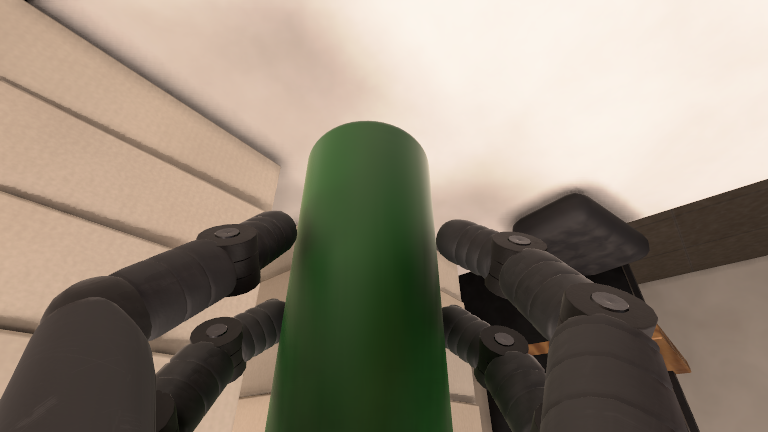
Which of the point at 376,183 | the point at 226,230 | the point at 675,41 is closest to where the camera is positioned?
the point at 226,230

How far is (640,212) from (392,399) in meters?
1.009

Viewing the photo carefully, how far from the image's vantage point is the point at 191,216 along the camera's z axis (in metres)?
0.511

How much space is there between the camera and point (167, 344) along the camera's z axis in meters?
0.416

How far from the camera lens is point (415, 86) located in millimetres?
571

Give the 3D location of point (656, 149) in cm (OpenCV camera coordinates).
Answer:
(53.5, -13.1, 69.1)

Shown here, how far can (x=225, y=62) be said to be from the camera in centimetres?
53.6

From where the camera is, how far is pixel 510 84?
56.8 centimetres

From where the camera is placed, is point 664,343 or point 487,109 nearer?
point 487,109

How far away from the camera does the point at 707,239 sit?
2661 millimetres

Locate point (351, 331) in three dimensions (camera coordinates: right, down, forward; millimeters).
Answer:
(-9, 33, 102)

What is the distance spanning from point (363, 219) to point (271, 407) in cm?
6.4

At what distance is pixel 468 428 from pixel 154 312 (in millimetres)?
875

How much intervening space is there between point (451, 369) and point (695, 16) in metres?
0.780

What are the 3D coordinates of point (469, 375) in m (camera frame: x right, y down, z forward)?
(0.217, 0.406, 0.895)

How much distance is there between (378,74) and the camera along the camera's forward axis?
0.553 metres

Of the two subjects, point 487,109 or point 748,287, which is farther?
point 748,287

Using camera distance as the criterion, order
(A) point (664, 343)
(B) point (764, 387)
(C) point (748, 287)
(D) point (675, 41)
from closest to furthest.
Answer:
(D) point (675, 41)
(A) point (664, 343)
(B) point (764, 387)
(C) point (748, 287)

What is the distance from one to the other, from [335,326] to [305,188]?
6.8 centimetres

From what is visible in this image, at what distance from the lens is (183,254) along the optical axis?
3.43 inches

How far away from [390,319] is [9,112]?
52.9cm

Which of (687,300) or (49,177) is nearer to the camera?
(49,177)

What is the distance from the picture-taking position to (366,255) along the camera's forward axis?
115 millimetres
